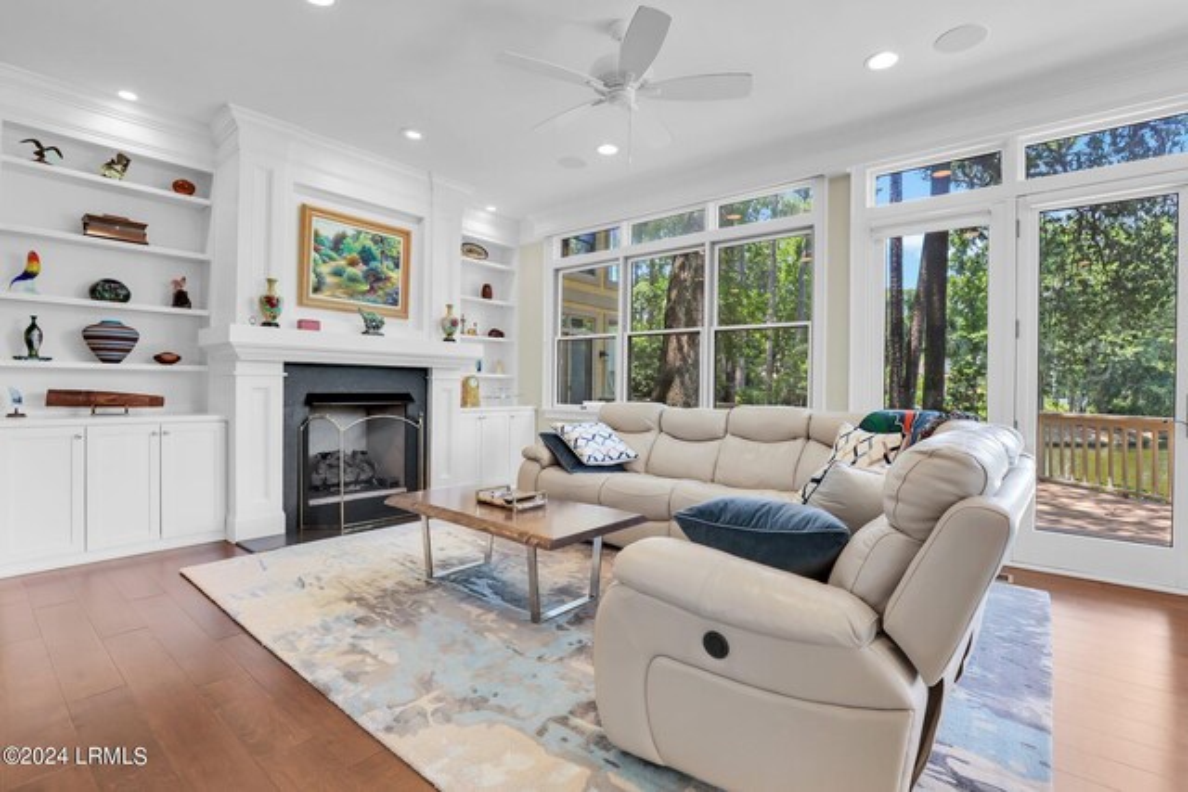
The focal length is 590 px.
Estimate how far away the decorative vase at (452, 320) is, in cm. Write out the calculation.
Opposite edges: (451, 304), (451, 342)
Real size ≈ 34.5 cm
Size in pixels = 342 − 304 = 38 px
Distance from the camera = focal length × real size / size in pixels = 590 × 34.5 / 38 = 535.7 cm
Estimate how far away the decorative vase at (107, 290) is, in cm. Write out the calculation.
Opposite edges: (88, 289), (131, 293)
Real size ≈ 28.9 cm
Size in pixels = √((131 − 88)² + (293 − 289)²) = 43 px
Distance from the camera = focal length × real size / size in pixels = 590 × 28.9 / 43 = 396.5 cm
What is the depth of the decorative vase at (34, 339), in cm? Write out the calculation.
Opposite edges: (35, 315), (31, 358)
Real size ≈ 26.8 cm
Size in pixels = √((35 − 31)² + (358 − 315)²) = 43 px
Distance from the camera = focal length × real size / size in pixels = 590 × 26.8 / 43 = 367.7 cm
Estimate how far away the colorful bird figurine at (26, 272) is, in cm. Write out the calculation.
Opposite edges: (36, 250), (12, 291)
Real size ≈ 28.7 cm
Size in pixels = √((36 − 12)² + (291 − 250)²) = 48 px
Distance from the camera = focal length × real size / size in pixels = 590 × 28.7 / 48 = 352.8 cm
